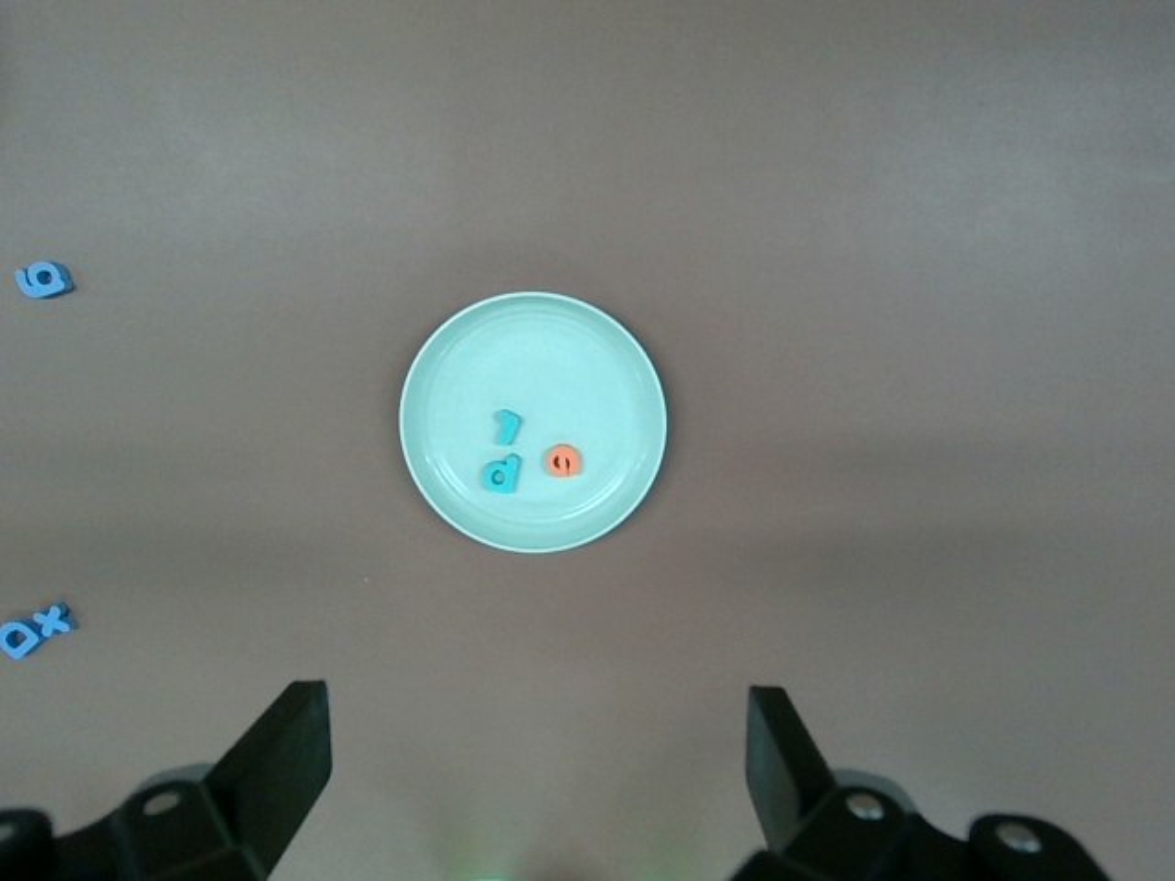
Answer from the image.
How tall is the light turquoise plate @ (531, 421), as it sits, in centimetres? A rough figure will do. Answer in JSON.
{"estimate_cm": 2}
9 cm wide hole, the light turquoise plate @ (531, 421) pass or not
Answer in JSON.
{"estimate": false}
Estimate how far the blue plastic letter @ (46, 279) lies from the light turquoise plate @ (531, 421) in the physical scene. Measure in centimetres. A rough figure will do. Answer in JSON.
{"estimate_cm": 38}
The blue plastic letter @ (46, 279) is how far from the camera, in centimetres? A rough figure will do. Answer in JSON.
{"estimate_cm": 53}
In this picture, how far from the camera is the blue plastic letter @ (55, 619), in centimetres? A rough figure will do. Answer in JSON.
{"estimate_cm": 58}
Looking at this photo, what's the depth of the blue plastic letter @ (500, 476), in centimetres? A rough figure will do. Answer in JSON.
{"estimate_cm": 55}
